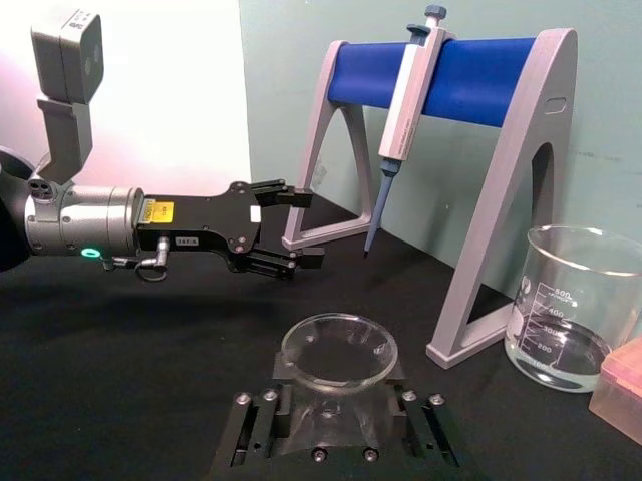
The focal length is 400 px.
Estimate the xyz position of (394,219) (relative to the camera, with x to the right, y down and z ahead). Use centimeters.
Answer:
(11.6, -3.2, 60.4)

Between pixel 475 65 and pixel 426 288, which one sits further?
pixel 426 288

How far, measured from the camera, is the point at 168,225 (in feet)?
1.01

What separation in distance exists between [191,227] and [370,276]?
0.25 m

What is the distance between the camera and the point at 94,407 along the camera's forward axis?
11.83 inches

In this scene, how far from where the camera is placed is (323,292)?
456 millimetres

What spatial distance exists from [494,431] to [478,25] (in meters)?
0.40

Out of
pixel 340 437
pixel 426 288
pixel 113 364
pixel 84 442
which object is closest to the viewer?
pixel 340 437

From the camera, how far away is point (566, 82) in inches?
11.37

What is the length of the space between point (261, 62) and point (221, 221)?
67.5 centimetres

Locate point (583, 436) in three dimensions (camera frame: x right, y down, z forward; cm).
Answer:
(19.3, 14.3, 28.5)

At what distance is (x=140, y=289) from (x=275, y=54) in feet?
1.90

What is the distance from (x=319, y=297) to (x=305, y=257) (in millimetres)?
142

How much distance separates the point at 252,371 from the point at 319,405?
0.21 meters

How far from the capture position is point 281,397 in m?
0.14

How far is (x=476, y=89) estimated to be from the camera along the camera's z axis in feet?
1.07

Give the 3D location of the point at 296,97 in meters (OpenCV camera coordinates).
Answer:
(-0.044, -0.283, 0.780)

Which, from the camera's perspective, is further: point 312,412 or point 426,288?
point 426,288

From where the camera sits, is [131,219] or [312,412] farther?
[131,219]

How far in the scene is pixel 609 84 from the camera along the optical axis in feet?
1.08

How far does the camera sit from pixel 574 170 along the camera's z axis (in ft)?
1.21

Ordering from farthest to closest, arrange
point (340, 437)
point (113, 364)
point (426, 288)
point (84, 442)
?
point (426, 288), point (113, 364), point (84, 442), point (340, 437)

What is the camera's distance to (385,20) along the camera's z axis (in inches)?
20.99
